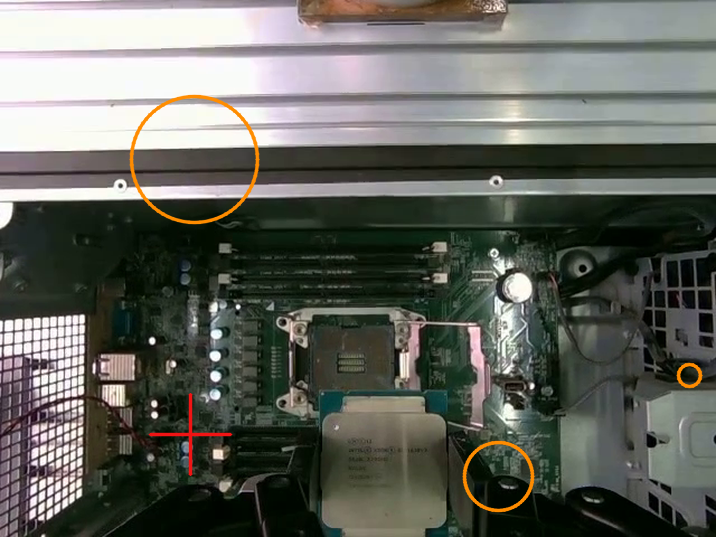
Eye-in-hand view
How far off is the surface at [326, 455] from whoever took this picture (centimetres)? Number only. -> 14.6
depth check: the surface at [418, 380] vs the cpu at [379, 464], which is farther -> surface at [418, 380]
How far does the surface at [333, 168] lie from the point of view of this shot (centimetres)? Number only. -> 16.1
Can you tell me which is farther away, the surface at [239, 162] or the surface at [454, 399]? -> surface at [454, 399]
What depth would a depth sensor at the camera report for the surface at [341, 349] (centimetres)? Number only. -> 30.3
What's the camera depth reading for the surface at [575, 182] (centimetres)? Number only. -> 15.9
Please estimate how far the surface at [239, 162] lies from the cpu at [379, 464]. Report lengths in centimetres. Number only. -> 11.6
